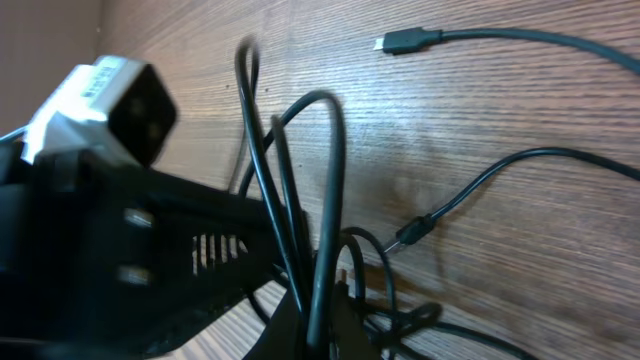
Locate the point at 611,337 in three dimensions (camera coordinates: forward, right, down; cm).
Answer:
(12.4, 11.4, 6.1)

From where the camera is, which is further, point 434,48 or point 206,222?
point 434,48

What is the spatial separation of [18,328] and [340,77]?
20.3 centimetres

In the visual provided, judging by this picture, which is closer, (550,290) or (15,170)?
(15,170)

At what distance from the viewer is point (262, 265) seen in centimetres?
12.7

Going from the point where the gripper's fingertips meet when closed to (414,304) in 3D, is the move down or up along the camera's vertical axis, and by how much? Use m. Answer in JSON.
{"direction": "down", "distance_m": 0.034}

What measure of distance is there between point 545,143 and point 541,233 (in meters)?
0.04

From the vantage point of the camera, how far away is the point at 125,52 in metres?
0.57

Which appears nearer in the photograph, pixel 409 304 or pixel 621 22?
pixel 621 22

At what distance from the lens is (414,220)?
17.9 centimetres

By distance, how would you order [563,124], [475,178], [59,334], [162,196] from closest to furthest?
1. [59,334]
2. [162,196]
3. [563,124]
4. [475,178]

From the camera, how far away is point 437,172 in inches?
6.88

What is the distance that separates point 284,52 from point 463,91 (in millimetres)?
156

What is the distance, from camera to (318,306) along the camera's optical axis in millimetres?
72

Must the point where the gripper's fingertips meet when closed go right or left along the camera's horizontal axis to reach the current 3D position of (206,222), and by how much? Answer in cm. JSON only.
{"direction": "left", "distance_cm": 4.2}

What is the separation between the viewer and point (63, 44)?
2.205ft

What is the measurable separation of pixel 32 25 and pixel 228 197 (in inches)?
31.23

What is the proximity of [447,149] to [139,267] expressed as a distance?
15.1 centimetres

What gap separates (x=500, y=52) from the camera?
0.16m

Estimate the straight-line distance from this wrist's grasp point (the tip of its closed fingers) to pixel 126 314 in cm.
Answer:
5.9

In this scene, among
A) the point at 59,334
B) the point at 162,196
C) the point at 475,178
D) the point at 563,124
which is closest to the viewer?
the point at 59,334

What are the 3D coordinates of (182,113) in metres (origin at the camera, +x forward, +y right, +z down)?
(0.392, -0.163, -0.080)

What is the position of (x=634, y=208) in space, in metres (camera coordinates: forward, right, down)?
(0.122, 0.121, 0.011)

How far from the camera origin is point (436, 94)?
0.18 m

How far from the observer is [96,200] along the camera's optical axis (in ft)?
0.35

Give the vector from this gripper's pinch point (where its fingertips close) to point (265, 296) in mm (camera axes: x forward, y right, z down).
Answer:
(168, -41, 60)
